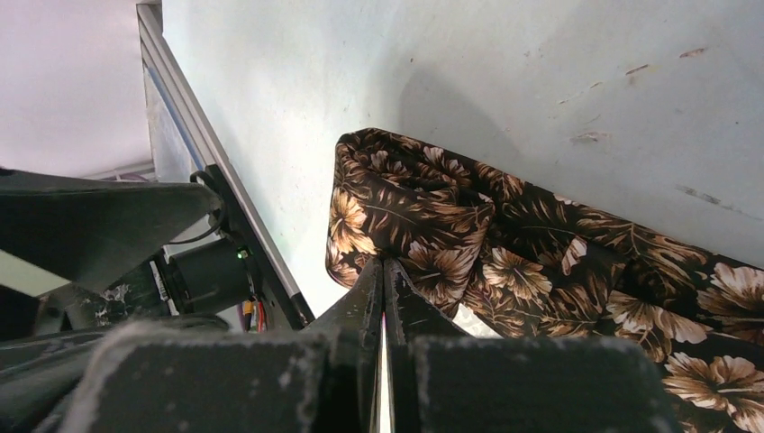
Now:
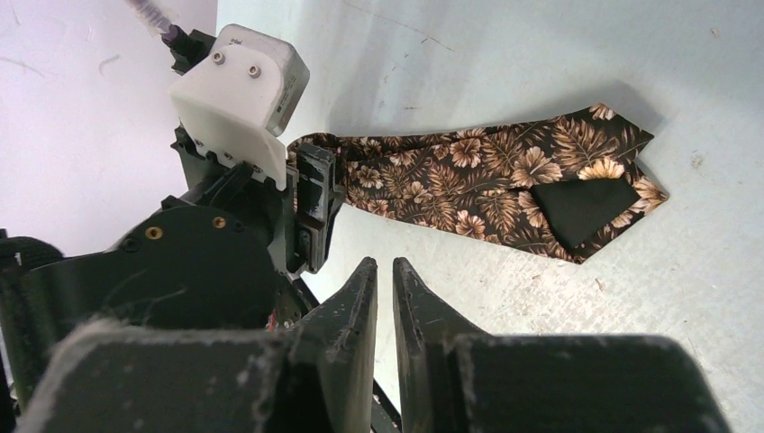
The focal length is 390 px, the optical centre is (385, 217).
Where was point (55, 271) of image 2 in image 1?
moved
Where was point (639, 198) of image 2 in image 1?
out of view
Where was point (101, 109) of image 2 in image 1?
out of view
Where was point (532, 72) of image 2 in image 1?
out of view
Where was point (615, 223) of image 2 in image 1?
out of view
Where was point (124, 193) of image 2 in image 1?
[38, 89]
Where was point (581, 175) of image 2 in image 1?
out of view
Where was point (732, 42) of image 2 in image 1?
out of view
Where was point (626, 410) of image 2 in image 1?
on the gripper
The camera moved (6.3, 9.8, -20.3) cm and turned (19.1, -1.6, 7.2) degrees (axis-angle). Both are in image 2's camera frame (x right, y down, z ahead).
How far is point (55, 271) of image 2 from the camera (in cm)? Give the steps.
Same point in image 1: it moved, so can't triangulate
Depth ~ 10.3 cm
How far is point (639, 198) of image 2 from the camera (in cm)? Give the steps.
Same point in image 1: out of view, so can't triangulate
Depth ~ 18.7 cm
